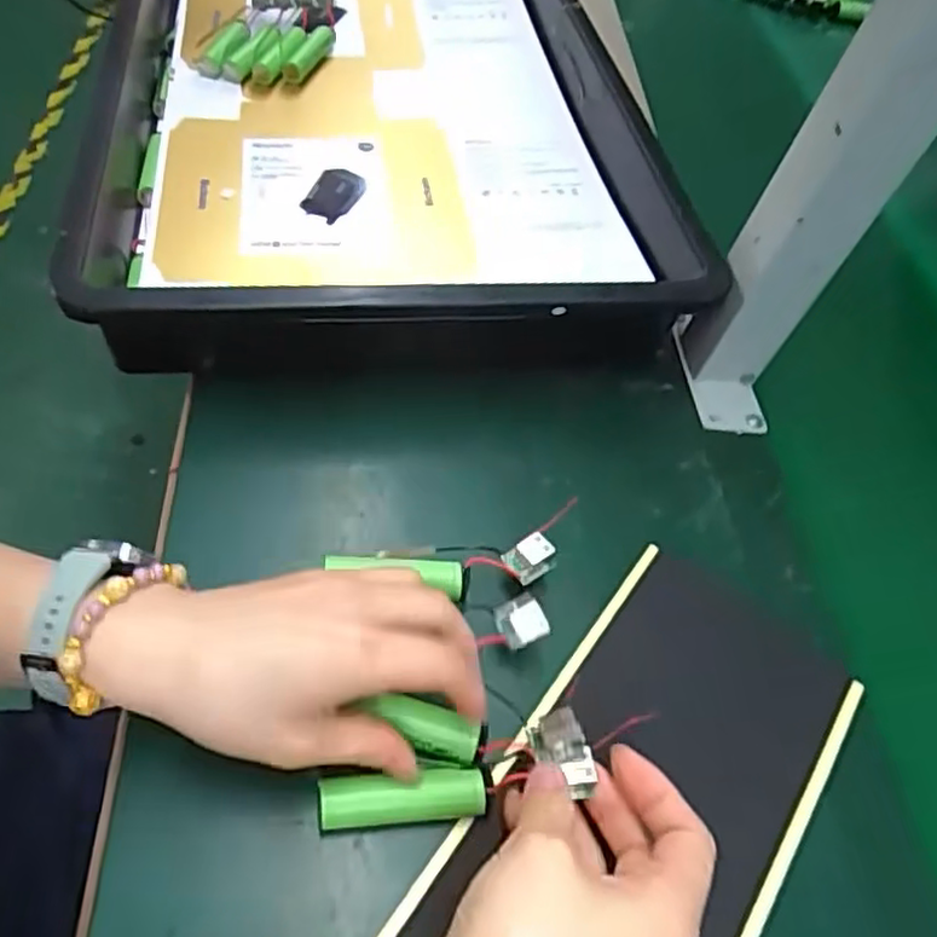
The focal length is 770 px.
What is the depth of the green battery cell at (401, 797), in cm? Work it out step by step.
Edges: (318, 804), (486, 788)
True span ≈ 6.8 cm
Span in the image = √((486 - 318)² + (804 - 788)²) = 169 px
Distance from the camera = focal length × true span / span in the image = 770 × 6.8 / 169 = 31.0 cm
